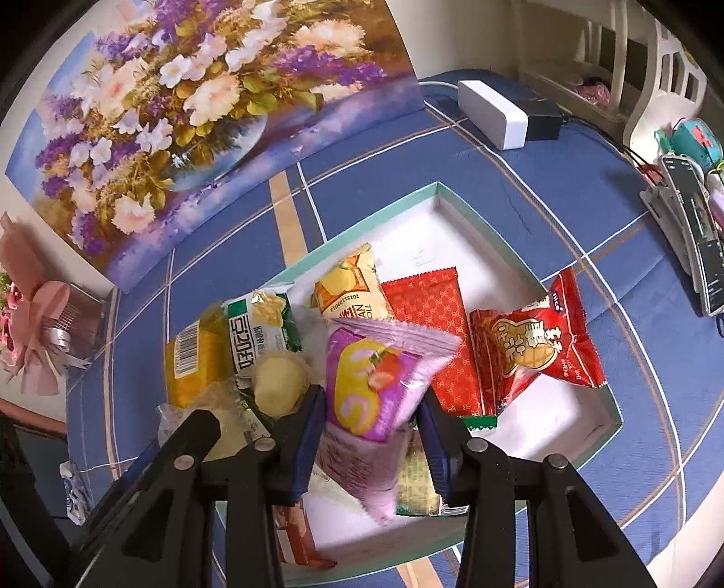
Measured from the camera, the pink swirl-roll pack near (375, 385) is 4.1 inches away.
The orange roll pack near (353, 290) appears at a camera distance of 7.0 inches.
The distance from the point at (457, 536) to the orange roll pack near (353, 290) is 6.9 inches.
In camera coordinates, the point at (457, 536) has a depth of 5.0 inches.
As for the point at (293, 536) and the point at (215, 121), the farther away is the point at (215, 121).
Seen from the camera, the point at (136, 372) lies further off than the point at (545, 408) by about 5.6 inches.
The point at (261, 187) appears at a camera distance of 13.0 inches.
The point at (352, 183) has a depth from the camera of 10.9 inches.
